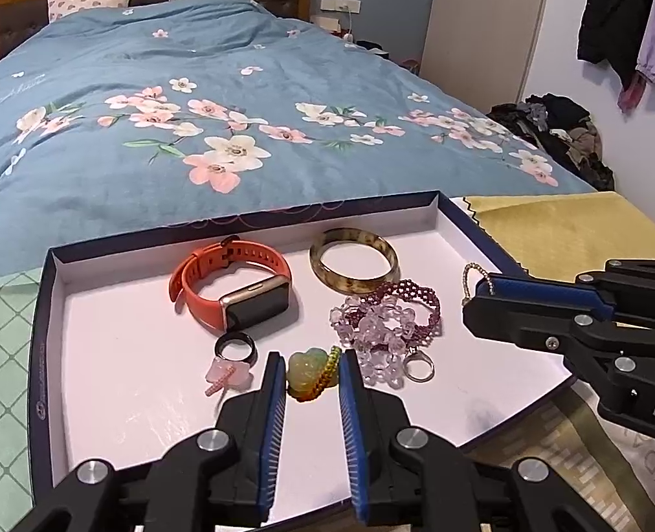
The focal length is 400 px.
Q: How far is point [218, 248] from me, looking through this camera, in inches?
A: 9.9
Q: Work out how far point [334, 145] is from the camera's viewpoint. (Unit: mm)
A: 638
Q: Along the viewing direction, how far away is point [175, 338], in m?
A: 0.213
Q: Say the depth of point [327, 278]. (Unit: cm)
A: 26.1
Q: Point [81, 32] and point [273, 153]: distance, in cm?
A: 147.4
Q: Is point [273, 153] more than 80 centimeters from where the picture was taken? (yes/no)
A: no
